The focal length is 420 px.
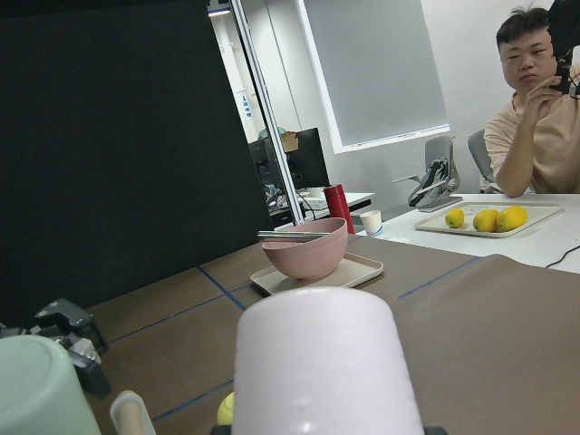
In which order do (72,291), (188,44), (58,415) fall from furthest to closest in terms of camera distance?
(188,44) > (72,291) > (58,415)

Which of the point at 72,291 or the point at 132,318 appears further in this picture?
the point at 72,291

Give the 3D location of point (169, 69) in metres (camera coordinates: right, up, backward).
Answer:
(-0.390, 0.469, -1.338)

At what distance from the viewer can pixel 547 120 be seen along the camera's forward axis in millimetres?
1375

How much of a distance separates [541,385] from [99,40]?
136.0cm

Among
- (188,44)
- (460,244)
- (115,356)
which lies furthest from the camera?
(188,44)

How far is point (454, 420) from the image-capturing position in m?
0.405

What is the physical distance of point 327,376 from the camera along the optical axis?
11.5cm

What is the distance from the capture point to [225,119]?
142.6 cm

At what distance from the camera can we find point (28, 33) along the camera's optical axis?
1170 mm

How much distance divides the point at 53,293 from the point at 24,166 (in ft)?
1.217

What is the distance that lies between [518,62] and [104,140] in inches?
52.07

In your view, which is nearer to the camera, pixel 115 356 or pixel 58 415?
pixel 58 415

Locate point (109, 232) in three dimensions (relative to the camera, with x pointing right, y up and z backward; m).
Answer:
(-0.553, -0.050, -1.275)

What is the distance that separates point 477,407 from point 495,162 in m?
1.312

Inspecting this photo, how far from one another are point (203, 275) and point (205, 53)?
73.2 centimetres

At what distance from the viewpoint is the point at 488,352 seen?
49.2 cm

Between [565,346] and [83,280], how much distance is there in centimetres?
121.2

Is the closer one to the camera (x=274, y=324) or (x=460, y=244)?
(x=274, y=324)

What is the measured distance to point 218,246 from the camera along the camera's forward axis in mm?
1422

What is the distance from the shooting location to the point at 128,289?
1302 mm

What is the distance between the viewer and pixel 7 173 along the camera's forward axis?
45.55 inches

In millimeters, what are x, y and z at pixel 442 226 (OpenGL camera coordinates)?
(491, -32, -1358)
